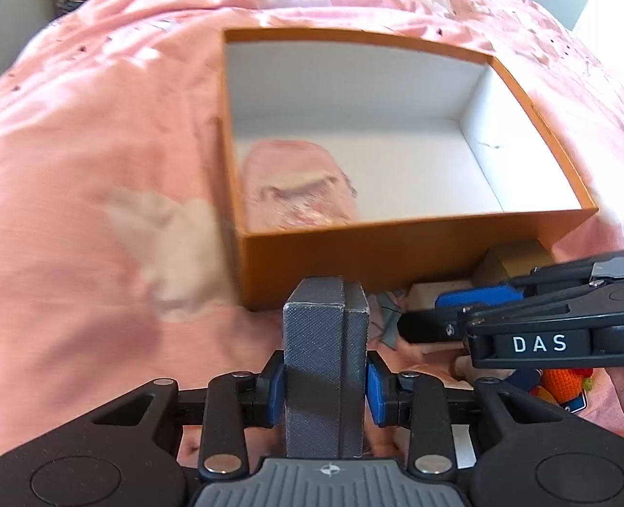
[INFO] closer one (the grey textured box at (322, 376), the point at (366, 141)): the grey textured box at (322, 376)
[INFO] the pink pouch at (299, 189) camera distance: 0.258 metres
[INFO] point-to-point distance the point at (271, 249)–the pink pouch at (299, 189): 0.080 metres
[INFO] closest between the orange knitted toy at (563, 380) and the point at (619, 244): the orange knitted toy at (563, 380)
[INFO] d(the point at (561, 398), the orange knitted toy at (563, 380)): 0.017 metres
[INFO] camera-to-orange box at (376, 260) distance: 0.234 metres
